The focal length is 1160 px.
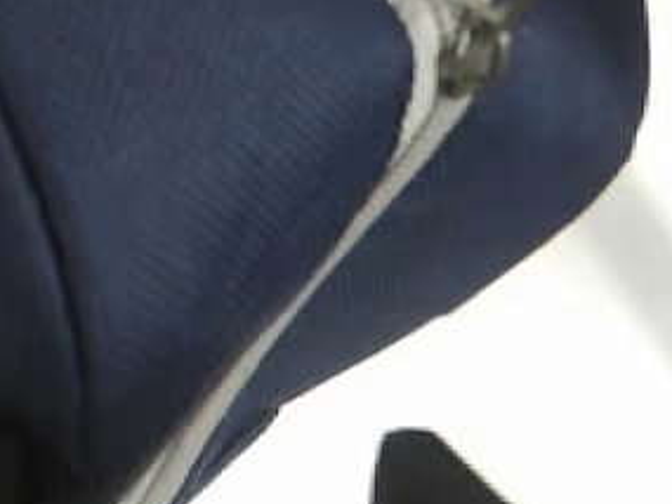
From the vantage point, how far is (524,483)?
465mm

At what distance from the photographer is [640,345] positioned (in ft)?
1.75

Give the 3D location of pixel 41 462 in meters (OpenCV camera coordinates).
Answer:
(-0.030, 0.021, 0.115)

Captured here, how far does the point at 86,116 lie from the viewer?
100mm

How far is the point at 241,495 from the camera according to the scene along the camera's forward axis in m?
0.39

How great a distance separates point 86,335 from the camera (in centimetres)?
10.5

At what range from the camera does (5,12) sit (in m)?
0.10

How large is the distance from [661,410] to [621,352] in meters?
0.03

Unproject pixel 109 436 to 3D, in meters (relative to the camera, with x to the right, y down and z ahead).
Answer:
(-0.022, 0.018, 0.111)

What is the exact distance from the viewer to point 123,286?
104 mm

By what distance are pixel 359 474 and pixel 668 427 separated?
0.17m

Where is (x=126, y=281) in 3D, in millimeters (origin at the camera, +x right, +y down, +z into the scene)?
(-19, 3, 104)

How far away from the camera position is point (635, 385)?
523 millimetres

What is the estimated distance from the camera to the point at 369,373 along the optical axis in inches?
16.99
